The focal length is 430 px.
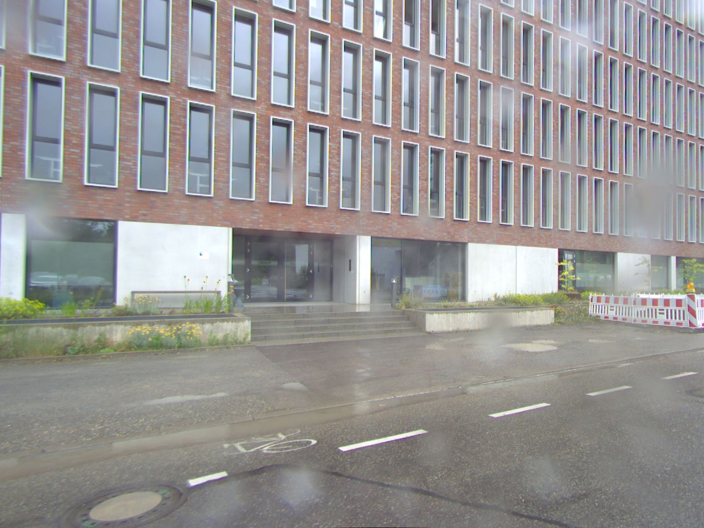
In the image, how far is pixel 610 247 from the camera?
23.8 metres

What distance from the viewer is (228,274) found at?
41.9ft

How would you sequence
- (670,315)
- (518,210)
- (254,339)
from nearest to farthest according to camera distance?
1. (254,339)
2. (670,315)
3. (518,210)

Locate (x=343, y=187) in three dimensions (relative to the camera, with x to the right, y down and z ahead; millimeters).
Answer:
(-319, -3134, 18660)

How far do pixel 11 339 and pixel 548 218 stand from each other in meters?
21.1

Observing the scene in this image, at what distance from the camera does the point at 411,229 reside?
18011 mm

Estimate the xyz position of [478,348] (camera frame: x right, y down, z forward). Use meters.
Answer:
(2.71, 1.74, 9.09)

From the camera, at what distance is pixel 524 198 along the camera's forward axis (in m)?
21.1

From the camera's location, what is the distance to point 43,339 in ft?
29.4

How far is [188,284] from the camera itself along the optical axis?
14.4 m

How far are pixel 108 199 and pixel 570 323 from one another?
14.9m

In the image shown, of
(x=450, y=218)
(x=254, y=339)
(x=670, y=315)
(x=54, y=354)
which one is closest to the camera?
(x=54, y=354)

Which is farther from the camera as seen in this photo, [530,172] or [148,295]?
[530,172]

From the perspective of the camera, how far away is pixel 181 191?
14364 millimetres

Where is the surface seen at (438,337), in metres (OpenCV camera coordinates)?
(2.65, 2.17, 13.10)

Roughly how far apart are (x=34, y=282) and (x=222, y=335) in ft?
22.0

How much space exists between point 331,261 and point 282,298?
2.67 m

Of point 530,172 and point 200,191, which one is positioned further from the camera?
point 530,172

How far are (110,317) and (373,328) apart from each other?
254 inches

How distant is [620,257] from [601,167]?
5.07 meters

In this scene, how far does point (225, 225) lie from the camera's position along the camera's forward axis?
49.1ft

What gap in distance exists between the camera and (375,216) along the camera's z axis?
17331mm

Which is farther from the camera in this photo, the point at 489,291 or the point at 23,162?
the point at 489,291
